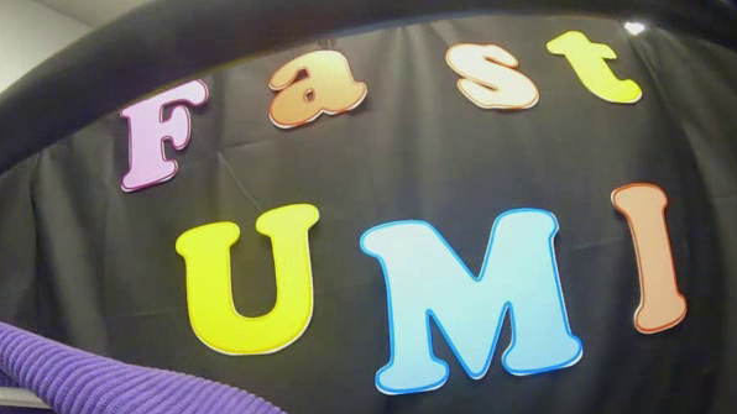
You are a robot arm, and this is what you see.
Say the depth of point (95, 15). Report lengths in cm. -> Approx. 157.9 centimeters.
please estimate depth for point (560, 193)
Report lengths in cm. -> Approx. 69.2 centimeters.
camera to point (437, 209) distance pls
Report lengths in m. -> Approx. 0.708 meters.
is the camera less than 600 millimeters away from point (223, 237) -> Nope.
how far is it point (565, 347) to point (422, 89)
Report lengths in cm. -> Approx. 62.1 centimeters.
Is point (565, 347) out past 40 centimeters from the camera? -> Yep.
